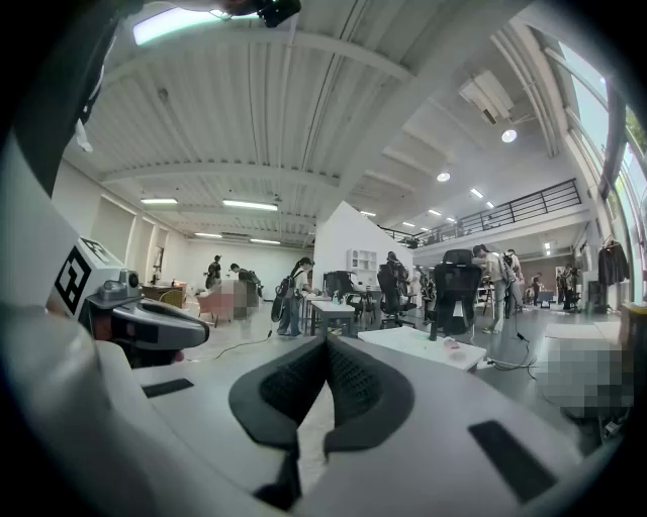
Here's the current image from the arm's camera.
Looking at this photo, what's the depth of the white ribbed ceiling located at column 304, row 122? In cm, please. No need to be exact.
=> 149
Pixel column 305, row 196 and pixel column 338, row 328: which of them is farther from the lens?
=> pixel column 305, row 196
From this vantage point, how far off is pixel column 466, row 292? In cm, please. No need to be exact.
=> 125
